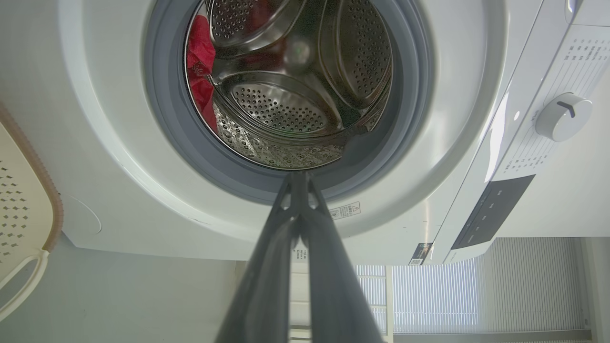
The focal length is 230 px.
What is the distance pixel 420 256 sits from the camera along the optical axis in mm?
408

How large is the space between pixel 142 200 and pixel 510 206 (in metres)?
0.584

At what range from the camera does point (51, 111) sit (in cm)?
29.1

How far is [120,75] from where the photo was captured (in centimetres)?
28.3

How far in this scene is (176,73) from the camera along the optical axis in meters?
0.326

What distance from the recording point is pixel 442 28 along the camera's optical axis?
240 millimetres

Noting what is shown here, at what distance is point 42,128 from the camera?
12.06 inches

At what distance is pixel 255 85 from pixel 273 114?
4.07 inches

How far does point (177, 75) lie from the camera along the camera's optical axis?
0.332 meters

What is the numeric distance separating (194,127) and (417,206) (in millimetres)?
359

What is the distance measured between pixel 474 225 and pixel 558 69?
0.243m

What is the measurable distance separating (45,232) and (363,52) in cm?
73.4

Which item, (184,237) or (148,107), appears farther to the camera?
(184,237)

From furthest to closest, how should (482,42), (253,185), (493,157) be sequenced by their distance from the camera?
(253,185) > (493,157) > (482,42)

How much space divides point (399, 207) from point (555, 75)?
0.800ft

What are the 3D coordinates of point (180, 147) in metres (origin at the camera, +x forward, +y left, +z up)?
(0.333, 0.177, 0.024)

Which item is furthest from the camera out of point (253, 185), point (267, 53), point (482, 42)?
point (267, 53)

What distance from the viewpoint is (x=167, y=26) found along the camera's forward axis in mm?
253

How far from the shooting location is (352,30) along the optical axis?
605mm

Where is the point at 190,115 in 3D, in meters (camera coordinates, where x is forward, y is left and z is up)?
(0.368, 0.180, 0.077)

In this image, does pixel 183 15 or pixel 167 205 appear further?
pixel 167 205

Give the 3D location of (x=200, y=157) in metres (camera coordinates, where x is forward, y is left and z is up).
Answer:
(0.344, 0.152, 0.010)

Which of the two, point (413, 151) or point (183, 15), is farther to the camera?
point (413, 151)
